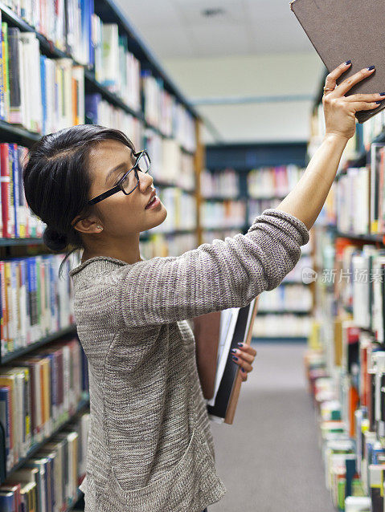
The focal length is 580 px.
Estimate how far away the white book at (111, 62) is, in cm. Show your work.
Edge pixels: (111, 24), (111, 91)
Real size ≈ 28.5 cm
Apparent size = 91 − 24 = 67 px
Depth = focal length × real size / apparent size = 580 × 28.5 / 67 = 246.7 cm
